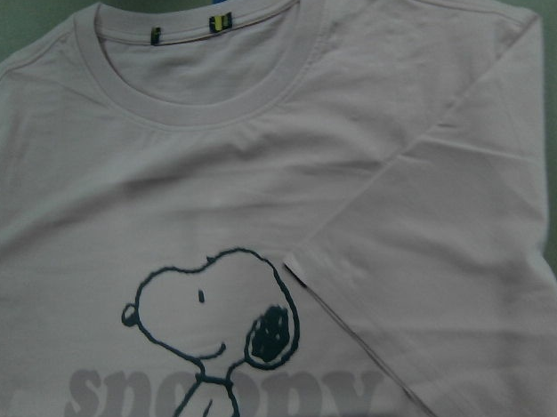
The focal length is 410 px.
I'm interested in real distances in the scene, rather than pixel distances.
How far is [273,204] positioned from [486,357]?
15.4 cm

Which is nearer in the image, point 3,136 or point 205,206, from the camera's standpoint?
point 205,206

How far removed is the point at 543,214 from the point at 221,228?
0.196 meters

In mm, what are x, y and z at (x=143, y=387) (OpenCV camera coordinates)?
(-90, 119, 274)

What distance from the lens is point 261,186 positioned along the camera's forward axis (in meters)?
0.274

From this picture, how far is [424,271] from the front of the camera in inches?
9.69

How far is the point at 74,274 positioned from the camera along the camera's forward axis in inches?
11.57

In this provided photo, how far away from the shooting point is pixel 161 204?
287mm

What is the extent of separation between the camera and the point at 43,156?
12.27 inches

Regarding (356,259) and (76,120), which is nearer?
(356,259)

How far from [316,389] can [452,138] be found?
17.5cm

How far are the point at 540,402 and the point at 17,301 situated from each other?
34.5 cm

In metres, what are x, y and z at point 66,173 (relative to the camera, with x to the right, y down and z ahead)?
(-0.158, -0.026, 0.306)

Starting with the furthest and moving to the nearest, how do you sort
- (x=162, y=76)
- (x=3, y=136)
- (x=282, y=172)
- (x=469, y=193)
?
(x=3, y=136), (x=162, y=76), (x=282, y=172), (x=469, y=193)

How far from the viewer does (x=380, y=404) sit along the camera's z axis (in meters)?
0.242

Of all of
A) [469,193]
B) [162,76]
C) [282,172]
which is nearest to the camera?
[469,193]

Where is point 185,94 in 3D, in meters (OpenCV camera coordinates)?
(-0.066, -0.081, 0.293)

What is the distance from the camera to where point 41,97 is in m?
0.318

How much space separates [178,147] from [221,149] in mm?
32

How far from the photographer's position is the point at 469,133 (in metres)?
0.251

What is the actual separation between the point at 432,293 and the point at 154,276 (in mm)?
180

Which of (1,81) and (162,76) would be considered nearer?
(162,76)

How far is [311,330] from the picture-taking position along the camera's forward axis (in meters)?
0.256
